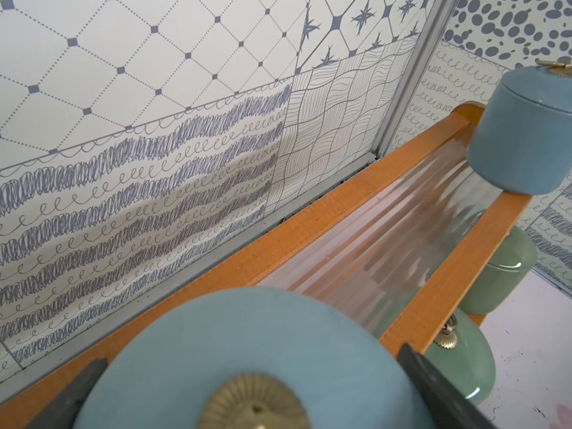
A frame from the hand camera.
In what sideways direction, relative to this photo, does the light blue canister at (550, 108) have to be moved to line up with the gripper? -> left
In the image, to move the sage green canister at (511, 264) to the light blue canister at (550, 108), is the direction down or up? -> up
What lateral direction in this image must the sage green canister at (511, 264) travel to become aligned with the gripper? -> left
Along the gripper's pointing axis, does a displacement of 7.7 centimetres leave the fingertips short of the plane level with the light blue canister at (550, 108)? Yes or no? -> Yes
